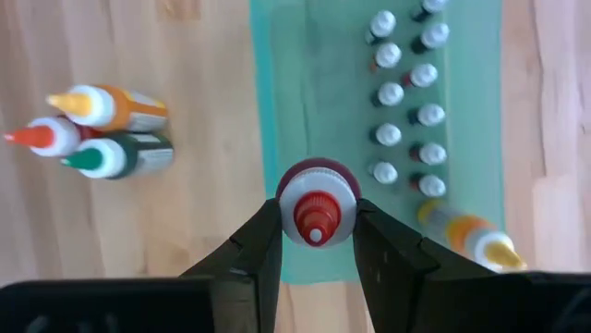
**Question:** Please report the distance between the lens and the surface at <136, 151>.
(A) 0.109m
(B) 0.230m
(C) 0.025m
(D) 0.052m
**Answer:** (B) 0.230m

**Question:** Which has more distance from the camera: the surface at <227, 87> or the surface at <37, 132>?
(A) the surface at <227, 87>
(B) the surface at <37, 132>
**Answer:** (A) the surface at <227, 87>

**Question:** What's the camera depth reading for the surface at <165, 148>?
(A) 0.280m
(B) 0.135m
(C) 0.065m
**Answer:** (A) 0.280m

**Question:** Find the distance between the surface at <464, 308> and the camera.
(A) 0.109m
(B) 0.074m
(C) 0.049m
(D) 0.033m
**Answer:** (C) 0.049m

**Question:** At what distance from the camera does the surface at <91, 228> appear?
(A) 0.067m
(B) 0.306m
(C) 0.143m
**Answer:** (B) 0.306m

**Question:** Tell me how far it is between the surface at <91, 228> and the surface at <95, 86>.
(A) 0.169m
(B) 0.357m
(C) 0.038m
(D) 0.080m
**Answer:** (A) 0.169m

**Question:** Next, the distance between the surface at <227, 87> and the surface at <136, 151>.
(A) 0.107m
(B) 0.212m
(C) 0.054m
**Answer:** (A) 0.107m

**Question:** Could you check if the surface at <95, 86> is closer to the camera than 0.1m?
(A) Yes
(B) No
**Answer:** (B) No

